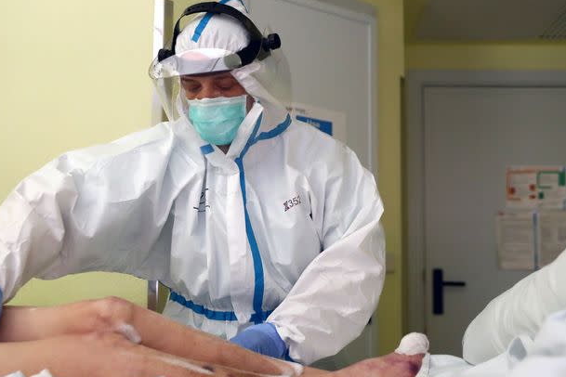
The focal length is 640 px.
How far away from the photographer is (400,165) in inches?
118

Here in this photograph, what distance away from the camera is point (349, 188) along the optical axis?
1726mm

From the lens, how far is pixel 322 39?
8.55ft

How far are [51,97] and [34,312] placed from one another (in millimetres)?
1118

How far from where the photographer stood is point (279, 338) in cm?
142

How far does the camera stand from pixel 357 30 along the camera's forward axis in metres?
2.76

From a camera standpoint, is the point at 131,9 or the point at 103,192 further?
the point at 131,9

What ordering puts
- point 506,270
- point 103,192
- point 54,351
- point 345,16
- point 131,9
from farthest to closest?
point 506,270, point 345,16, point 131,9, point 103,192, point 54,351

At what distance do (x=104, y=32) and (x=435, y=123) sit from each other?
216cm

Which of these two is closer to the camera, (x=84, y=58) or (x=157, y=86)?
(x=157, y=86)

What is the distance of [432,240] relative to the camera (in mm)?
3619

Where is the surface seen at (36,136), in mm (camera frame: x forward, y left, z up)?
(2124, 823, 175)

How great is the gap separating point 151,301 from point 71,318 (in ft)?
2.98

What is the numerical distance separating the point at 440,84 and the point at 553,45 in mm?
701

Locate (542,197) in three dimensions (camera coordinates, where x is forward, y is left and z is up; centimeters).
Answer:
(362, -146, -5)

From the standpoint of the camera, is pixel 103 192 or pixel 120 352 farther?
pixel 103 192

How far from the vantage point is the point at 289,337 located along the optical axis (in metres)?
1.43

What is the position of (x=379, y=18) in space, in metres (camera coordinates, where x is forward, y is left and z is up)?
(2.94, -0.44, 0.78)

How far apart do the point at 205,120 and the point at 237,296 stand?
46 cm

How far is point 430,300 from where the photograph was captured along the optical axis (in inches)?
141

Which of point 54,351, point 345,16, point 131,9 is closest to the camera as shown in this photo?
point 54,351

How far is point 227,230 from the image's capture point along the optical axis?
1625 millimetres

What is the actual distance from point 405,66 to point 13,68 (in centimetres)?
230
